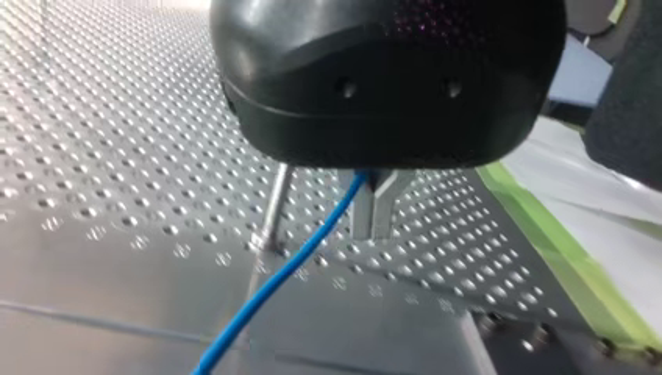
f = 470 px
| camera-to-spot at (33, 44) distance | 42.2 centimeters |
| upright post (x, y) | (275, 203) |
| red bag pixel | Red bag not visible |
